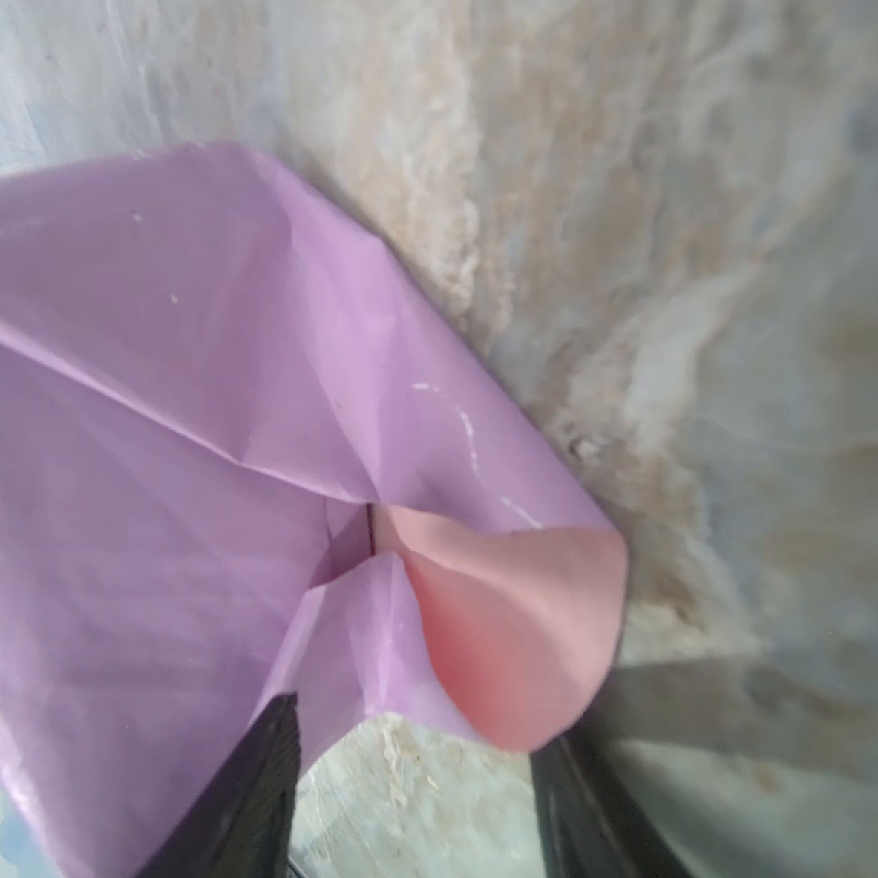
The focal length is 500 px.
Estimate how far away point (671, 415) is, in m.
0.061
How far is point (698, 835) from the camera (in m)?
0.078
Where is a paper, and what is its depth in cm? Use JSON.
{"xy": [332, 552], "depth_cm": 11.6}
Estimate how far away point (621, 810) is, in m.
0.066
